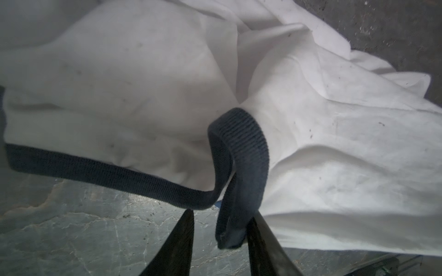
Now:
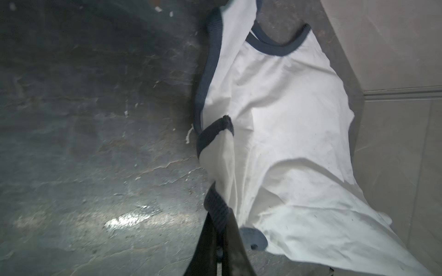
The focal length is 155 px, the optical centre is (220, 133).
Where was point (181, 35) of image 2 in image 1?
out of view
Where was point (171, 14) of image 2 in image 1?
out of view
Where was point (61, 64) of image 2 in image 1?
out of view
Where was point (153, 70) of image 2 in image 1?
out of view
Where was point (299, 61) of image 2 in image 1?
out of view
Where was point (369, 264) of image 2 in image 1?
out of view
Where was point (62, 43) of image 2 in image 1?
out of view
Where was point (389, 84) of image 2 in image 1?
out of view
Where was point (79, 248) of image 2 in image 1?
[69, 142]
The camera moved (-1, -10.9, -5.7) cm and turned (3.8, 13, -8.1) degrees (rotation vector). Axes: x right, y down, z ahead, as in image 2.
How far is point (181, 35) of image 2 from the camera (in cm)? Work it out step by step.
In image 1: out of view, so can't triangulate
Estimated depth ≈ 18.9 cm
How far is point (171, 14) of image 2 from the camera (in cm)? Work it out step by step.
In image 1: out of view, so can't triangulate
Estimated depth ≈ 18.0 cm
